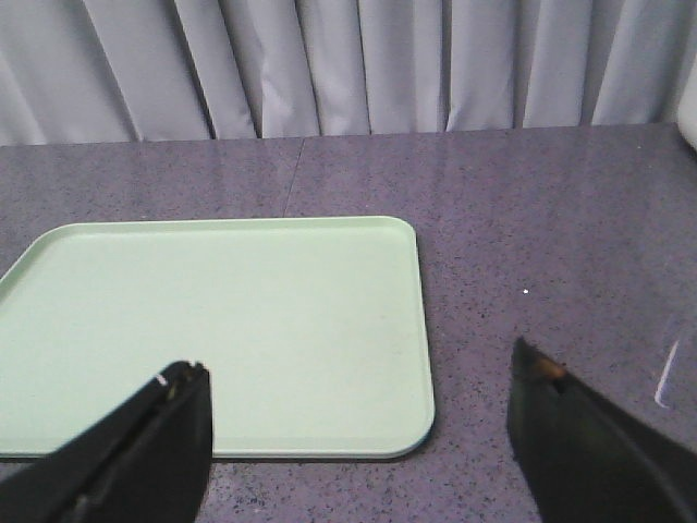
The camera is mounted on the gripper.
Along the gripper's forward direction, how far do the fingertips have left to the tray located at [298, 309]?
about 30 cm
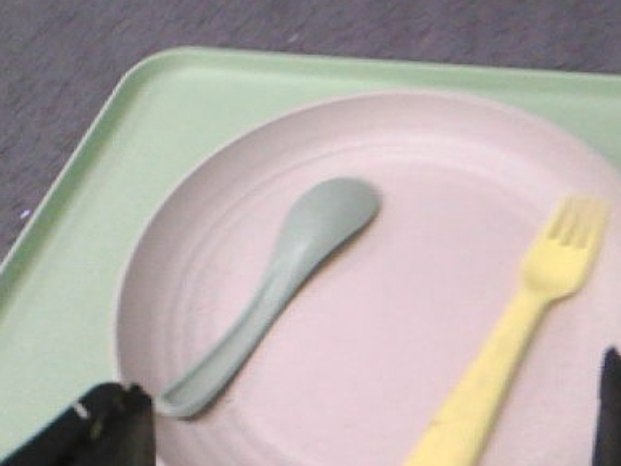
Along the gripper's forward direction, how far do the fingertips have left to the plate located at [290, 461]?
about 16 cm
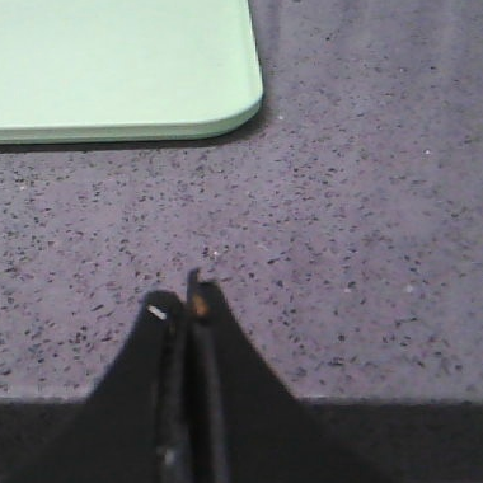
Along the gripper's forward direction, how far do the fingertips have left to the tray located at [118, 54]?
about 29 cm
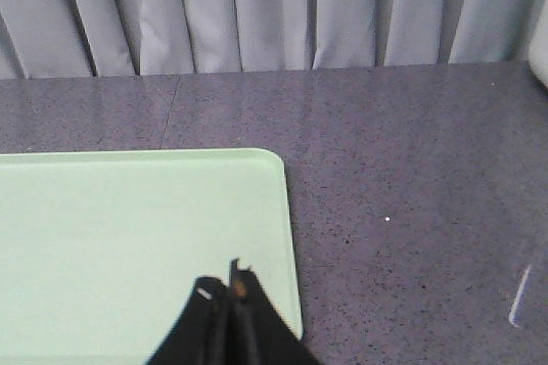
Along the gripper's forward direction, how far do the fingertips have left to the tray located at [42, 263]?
about 27 cm
